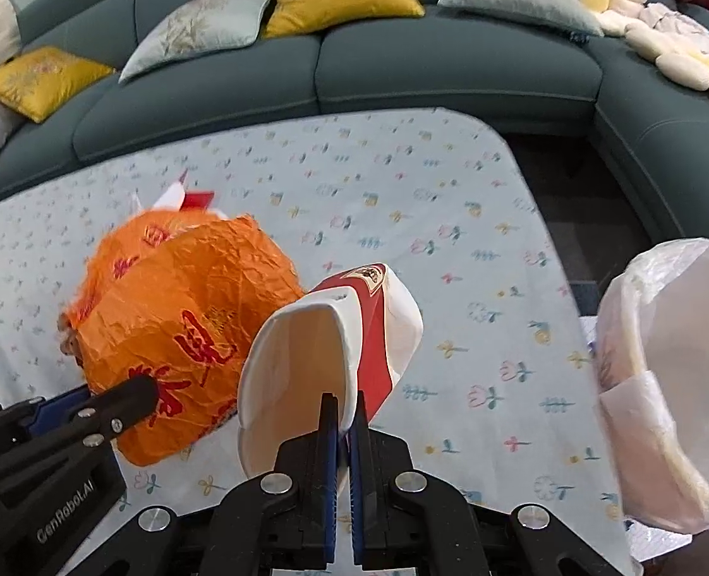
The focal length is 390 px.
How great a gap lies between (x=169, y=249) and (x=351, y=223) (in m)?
0.200

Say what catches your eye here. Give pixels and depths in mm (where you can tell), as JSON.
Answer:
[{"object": "dark green corner sofa", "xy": [437, 56], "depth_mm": 751}, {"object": "white-lined trash bin", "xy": [702, 391]}]

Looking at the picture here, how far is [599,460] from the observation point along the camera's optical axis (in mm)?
201

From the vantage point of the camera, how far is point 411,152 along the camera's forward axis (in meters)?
0.414

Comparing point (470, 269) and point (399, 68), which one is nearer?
point (470, 269)

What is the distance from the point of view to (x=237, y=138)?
18.95 inches

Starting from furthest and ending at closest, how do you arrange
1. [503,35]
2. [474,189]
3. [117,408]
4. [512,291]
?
1. [503,35]
2. [474,189]
3. [512,291]
4. [117,408]

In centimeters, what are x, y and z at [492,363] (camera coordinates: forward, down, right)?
(25.6, 5.1, 9.6)

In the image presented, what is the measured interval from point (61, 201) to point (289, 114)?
1.754 feet

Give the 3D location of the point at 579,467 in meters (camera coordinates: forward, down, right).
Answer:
(0.202, 0.112, 0.146)

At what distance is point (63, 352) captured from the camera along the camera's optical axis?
9.15 inches

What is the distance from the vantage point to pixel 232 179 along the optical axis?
423 millimetres

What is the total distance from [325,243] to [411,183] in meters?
0.112

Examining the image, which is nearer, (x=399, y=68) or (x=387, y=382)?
(x=387, y=382)

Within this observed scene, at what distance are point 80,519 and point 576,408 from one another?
0.272m

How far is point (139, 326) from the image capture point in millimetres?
154

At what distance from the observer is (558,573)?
48mm

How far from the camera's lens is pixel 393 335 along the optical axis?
0.144m
